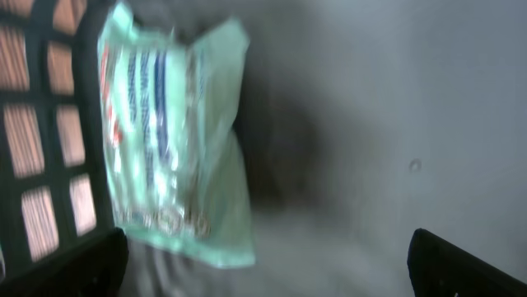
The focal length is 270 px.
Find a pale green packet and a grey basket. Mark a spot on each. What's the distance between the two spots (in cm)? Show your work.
Pale green packet: pixel (172, 141), depth ≈ 11.7 cm
Grey basket: pixel (46, 97), depth ≈ 12.0 cm
Offset in the image plane ≈ 6.2 cm
Depth offset = 12.0 − 11.7 = 0.3 cm
Distance = √(offset in the image plane² + depth offset²) = √(6.2² + 0.3²) = 6.2 cm
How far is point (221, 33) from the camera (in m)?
0.126
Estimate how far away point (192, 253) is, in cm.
13.0
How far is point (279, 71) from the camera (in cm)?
15.0
